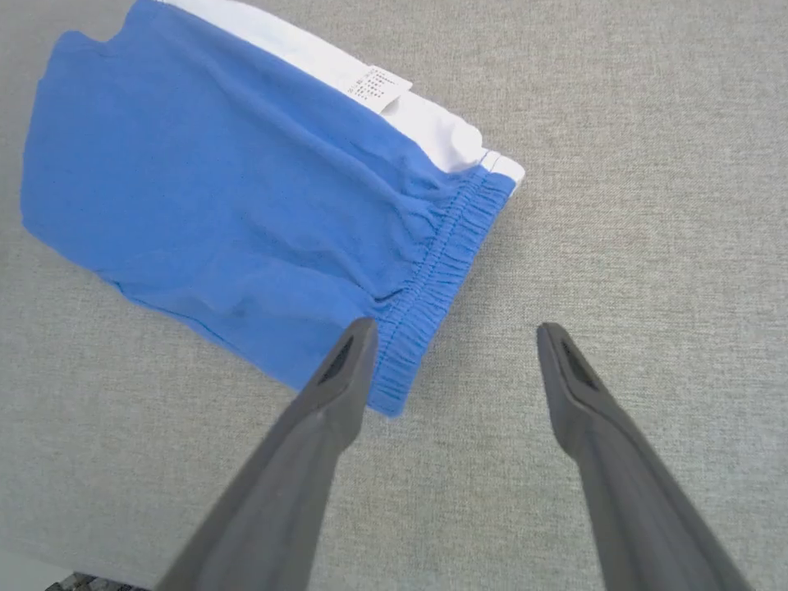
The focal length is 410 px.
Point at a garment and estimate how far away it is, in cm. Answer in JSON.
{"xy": [274, 210], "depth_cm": 18.5}
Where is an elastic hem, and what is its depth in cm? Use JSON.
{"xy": [410, 322], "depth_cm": 14.7}
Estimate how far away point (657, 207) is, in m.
0.176
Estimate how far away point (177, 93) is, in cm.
21.8
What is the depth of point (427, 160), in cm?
16.6
